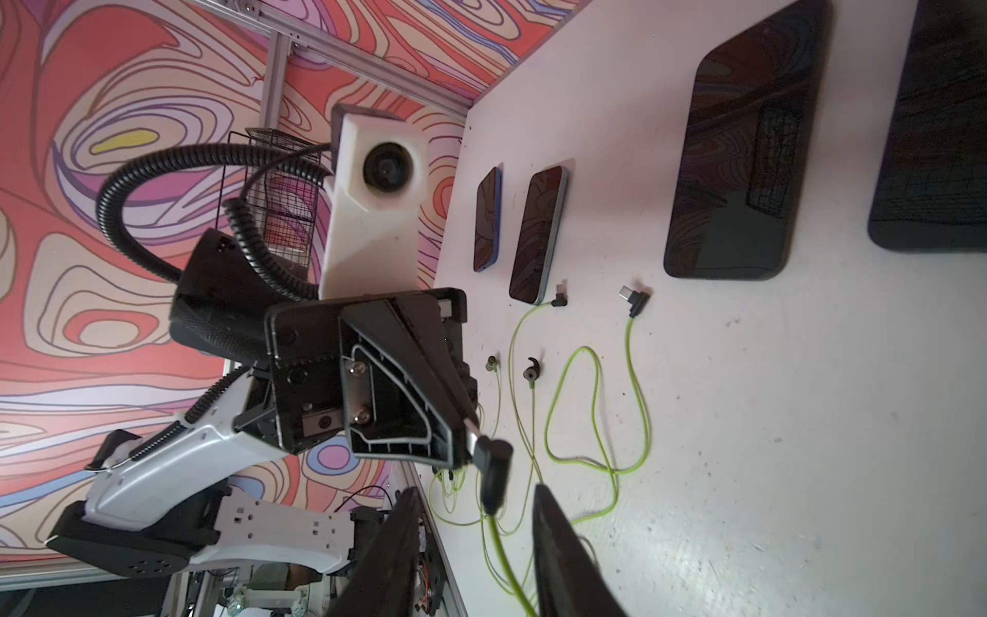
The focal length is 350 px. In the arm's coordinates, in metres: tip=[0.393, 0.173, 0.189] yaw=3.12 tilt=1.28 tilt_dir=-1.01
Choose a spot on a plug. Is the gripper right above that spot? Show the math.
Plug: pixel (491, 465)
Where the gripper would land: (799, 504)
Error right in the image ~ -0.002 m
Error up in the image ~ 0.010 m
Image right, in the arm's axes = (cos(yaw), sin(yaw)) = (cos(3.12), sin(3.12)) = (-1.000, 0.022)
Image up, in the arm's axes = (-sin(yaw), cos(yaw)) = (-0.022, -1.000)
Move = error right * image right + error up * image up = -0.002 * (-1.000, 0.022) + 0.010 * (-0.022, -1.000) = (0.002, -0.010) m
Goal = tip + move = (0.393, 0.173) + (0.002, -0.010) = (0.395, 0.163) m
Distance to move = sqrt(0.002**2 + (-0.010)**2) = 0.010 m
Lined up (within 0.02 m)? 0.010 < 0.02, so yes
